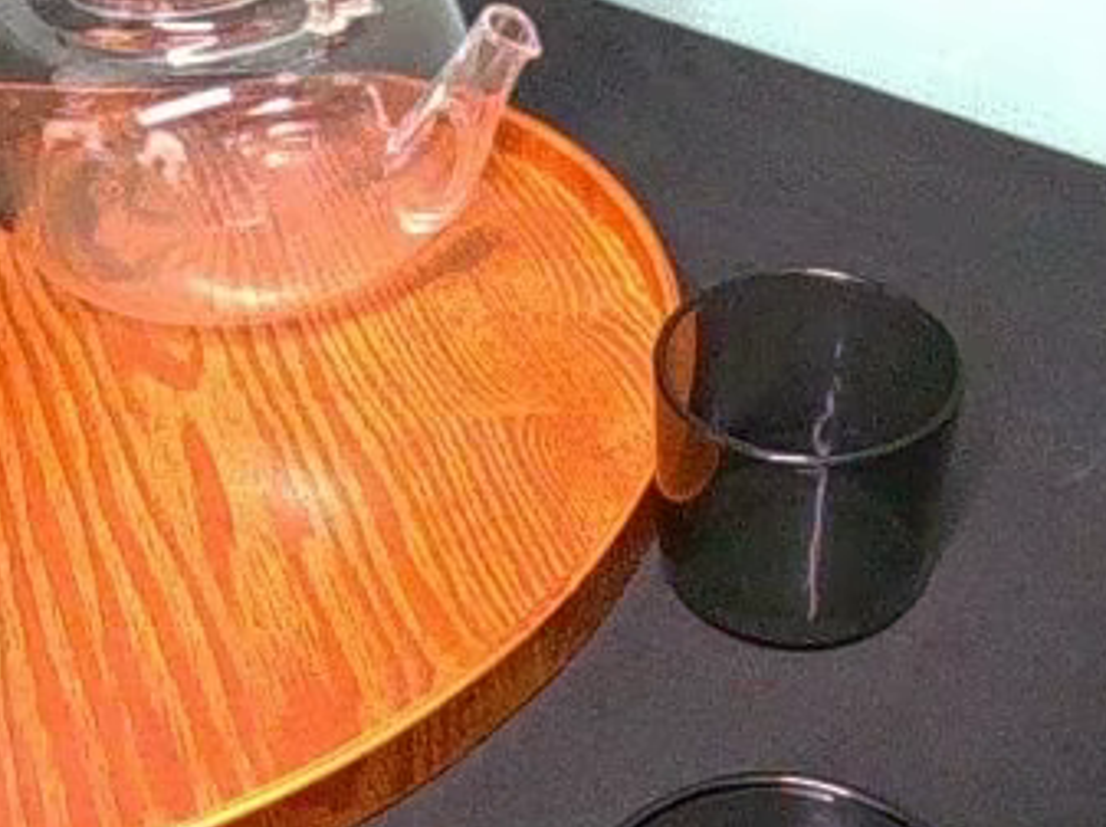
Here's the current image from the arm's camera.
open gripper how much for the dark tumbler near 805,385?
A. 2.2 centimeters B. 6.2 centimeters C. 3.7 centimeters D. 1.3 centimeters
B. 6.2 centimeters
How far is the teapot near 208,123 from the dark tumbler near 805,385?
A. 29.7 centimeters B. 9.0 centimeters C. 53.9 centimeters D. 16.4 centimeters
D. 16.4 centimeters
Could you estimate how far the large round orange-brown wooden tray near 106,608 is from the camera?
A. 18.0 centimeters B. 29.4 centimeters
B. 29.4 centimeters
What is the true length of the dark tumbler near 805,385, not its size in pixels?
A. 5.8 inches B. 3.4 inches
B. 3.4 inches
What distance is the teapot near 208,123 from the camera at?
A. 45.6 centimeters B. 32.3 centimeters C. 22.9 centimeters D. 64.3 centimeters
B. 32.3 centimeters
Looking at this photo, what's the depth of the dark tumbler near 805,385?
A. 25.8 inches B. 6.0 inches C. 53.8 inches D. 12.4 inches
D. 12.4 inches
